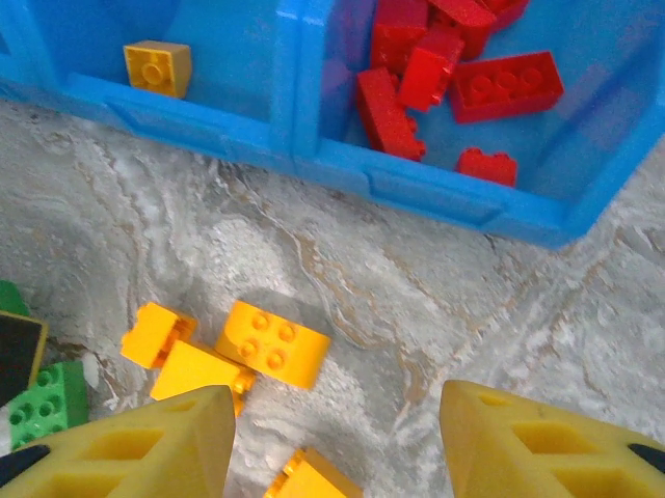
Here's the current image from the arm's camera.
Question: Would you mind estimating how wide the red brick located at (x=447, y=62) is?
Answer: 2.5 cm

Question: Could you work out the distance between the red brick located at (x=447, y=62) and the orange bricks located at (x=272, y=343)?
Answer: 18.1 cm

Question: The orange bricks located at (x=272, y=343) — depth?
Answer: 22.5 cm

